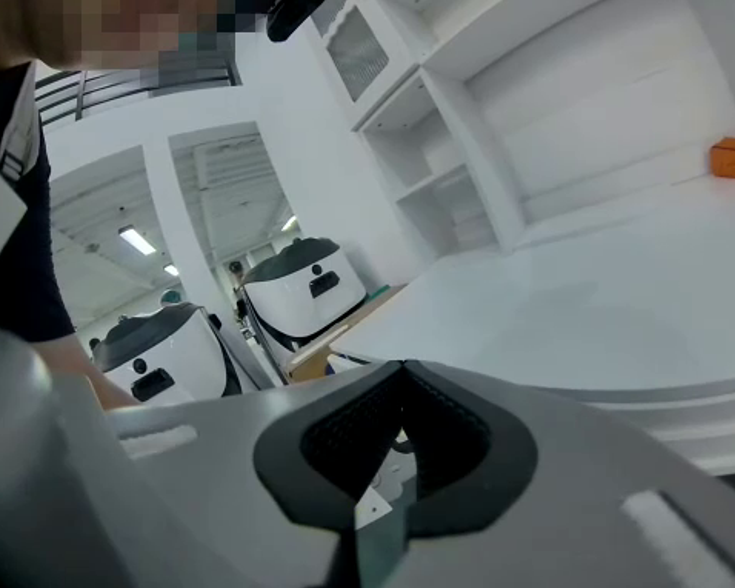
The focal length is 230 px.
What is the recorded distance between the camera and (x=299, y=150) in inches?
51.50

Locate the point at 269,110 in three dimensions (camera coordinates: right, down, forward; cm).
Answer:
(-78.3, -130.7, 137.7)

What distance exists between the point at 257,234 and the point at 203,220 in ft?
6.28

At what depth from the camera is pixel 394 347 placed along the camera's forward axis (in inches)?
14.70

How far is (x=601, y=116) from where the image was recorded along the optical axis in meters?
0.28

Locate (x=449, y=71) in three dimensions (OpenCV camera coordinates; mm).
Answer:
(190, -560, 404)

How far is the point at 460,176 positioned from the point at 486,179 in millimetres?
238

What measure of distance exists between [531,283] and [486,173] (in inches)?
11.91

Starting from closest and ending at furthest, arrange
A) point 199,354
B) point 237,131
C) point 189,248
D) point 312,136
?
1. point 199,354
2. point 312,136
3. point 189,248
4. point 237,131

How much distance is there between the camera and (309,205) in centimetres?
152.0

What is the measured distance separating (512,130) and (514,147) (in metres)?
0.05

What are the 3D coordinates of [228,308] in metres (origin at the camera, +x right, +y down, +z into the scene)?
(-0.950, 0.121, 1.543)

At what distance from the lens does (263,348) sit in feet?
4.41

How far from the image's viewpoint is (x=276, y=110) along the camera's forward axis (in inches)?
51.65

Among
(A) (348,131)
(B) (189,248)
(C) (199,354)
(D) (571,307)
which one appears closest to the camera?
(D) (571,307)

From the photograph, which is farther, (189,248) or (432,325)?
(189,248)

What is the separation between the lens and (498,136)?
0.50m

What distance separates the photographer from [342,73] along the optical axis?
0.51 metres

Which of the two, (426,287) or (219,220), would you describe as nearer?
(426,287)

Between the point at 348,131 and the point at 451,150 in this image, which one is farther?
the point at 348,131

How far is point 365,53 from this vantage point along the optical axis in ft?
1.38

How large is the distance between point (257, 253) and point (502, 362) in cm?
638.3

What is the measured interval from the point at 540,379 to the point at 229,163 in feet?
10.63
